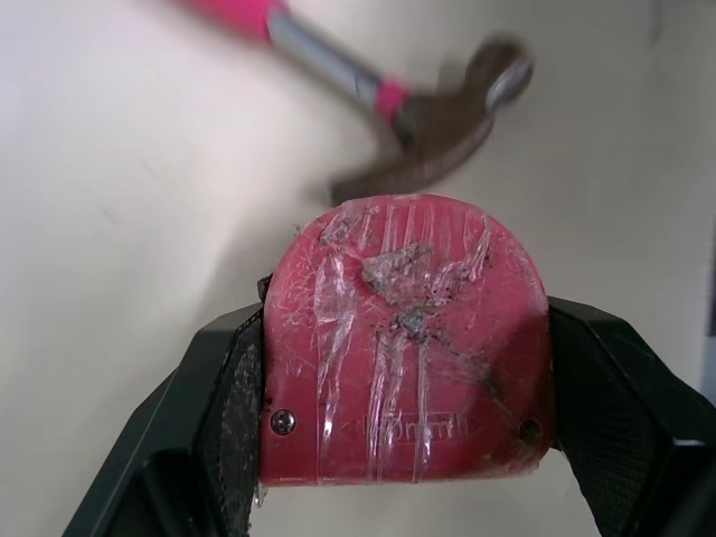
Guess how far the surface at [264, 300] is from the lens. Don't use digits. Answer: Ninety-four millimetres.
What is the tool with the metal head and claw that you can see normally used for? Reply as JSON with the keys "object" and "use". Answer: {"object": "claw hammer", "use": "driving nails in and pulling them out"}
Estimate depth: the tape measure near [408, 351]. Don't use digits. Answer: Eighty-two millimetres.
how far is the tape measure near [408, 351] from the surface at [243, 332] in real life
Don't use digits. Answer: Thirty millimetres.
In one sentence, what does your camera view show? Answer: It shows a scuffed reddish-pink casing between my two black gripper fingers, with a blurry claw hammer lying on a whitish surface beyond it.
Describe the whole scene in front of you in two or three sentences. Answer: My dark gripper fingers are on either side of a worn, reddish-pink object with a rounded top, which has scuffs, screws and what looks like torn clear tape or film on its face. Behind it, a claw hammer with a pink and silver handle lies on a pale, plain surface. The background is blurry.
